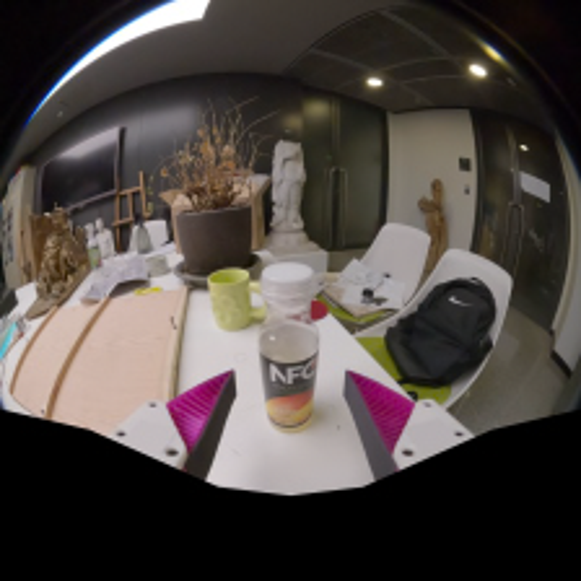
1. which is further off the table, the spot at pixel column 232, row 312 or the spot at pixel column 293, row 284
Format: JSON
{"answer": "spot at pixel column 293, row 284"}
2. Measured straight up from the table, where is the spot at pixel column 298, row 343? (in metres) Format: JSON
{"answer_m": 0.134}
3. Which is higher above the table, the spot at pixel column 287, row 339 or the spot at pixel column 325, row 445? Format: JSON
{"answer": "spot at pixel column 287, row 339"}
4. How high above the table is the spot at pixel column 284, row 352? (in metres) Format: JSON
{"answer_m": 0.128}
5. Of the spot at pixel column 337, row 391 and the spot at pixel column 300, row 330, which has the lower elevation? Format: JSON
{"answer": "spot at pixel column 337, row 391"}
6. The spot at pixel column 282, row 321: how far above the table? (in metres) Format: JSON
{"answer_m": 0.151}
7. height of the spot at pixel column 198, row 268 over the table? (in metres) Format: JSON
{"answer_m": 0.047}
